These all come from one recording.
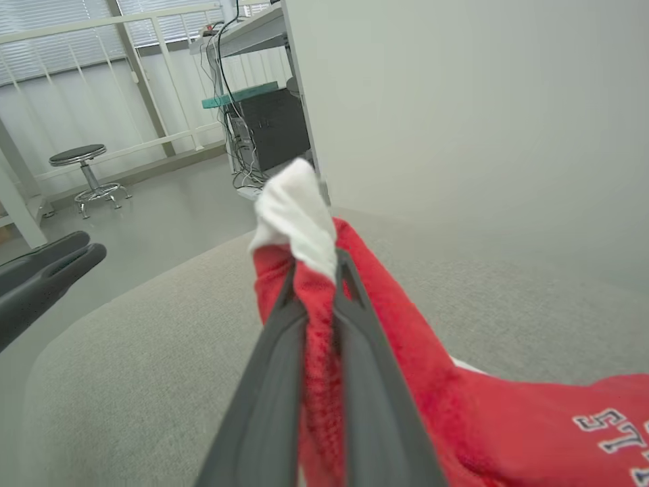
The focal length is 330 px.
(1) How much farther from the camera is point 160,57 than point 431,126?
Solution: 187.2 cm
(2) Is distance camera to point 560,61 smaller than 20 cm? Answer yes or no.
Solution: no
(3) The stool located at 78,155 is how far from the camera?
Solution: 219.8 cm
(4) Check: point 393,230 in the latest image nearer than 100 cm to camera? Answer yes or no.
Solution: yes
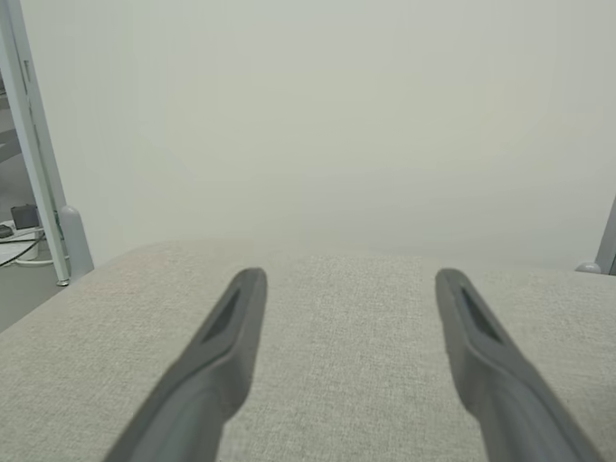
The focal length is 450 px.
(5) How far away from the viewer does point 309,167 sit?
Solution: 76.2 cm
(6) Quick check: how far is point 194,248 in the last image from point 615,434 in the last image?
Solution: 42.3 cm
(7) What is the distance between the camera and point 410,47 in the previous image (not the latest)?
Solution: 66.0 cm
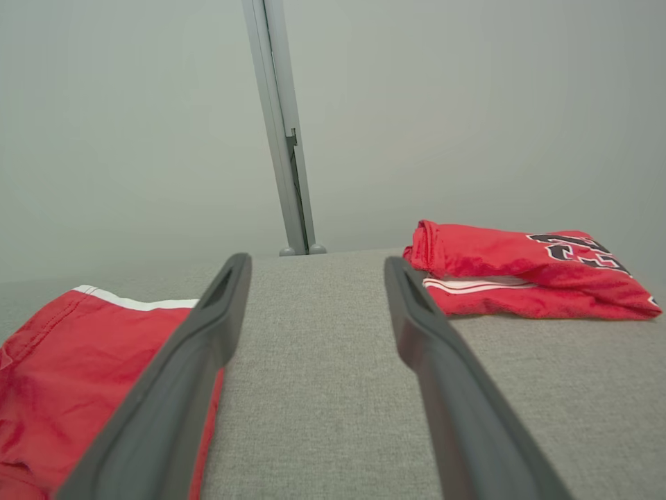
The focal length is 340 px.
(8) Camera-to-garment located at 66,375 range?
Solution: 22.4 cm
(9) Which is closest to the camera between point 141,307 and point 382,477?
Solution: point 382,477
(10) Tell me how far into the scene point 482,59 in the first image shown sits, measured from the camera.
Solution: 56.0 cm
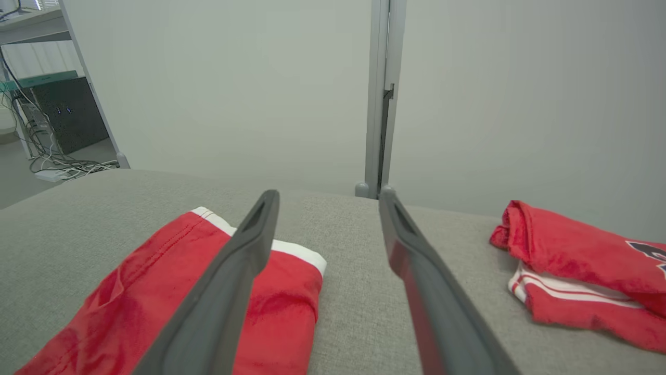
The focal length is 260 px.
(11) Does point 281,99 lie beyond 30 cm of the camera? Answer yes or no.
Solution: yes
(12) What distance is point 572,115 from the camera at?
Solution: 48.9 cm
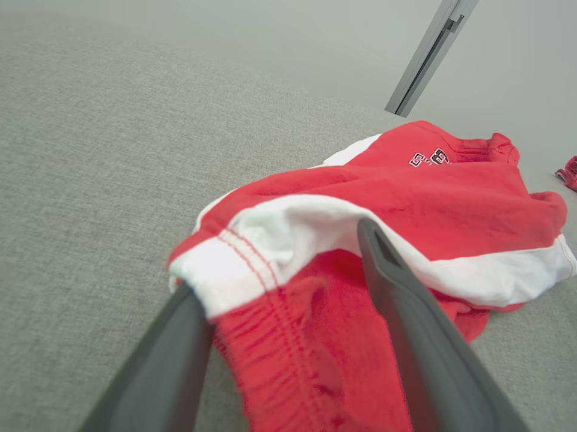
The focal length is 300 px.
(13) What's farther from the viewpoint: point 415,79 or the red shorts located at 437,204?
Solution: point 415,79
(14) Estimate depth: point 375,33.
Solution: 60.1 cm
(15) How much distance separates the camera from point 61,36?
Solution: 30.3 cm
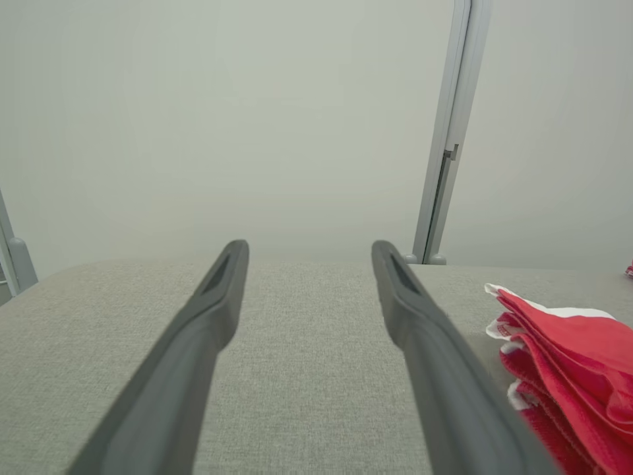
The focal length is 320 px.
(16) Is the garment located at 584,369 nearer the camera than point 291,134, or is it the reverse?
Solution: the garment located at 584,369
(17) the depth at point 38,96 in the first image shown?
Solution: 221.9 cm
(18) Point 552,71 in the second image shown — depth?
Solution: 59.4 cm
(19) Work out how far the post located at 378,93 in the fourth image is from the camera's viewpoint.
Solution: 59.2 cm
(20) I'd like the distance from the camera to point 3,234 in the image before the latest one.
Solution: 14.3 cm
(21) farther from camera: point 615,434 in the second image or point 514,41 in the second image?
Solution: point 514,41 in the second image
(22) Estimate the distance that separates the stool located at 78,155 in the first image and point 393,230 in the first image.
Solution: 251.9 cm
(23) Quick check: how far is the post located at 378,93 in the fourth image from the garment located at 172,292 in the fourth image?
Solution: 54.8 cm
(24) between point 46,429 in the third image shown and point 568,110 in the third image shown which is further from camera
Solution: point 568,110 in the third image shown
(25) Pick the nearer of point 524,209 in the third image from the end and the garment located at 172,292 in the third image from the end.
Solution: the garment located at 172,292 in the third image from the end
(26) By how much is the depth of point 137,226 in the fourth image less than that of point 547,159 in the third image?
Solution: 31.9 cm
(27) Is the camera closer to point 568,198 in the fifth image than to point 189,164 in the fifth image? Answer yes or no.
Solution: no
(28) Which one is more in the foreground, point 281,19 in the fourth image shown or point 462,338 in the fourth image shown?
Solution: point 462,338 in the fourth image shown
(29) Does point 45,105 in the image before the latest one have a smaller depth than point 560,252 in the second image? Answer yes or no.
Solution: yes
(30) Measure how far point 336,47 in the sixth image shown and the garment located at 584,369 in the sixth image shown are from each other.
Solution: 61.9 cm
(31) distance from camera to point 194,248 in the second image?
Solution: 50.9 cm
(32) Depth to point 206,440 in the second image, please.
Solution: 7.2 cm
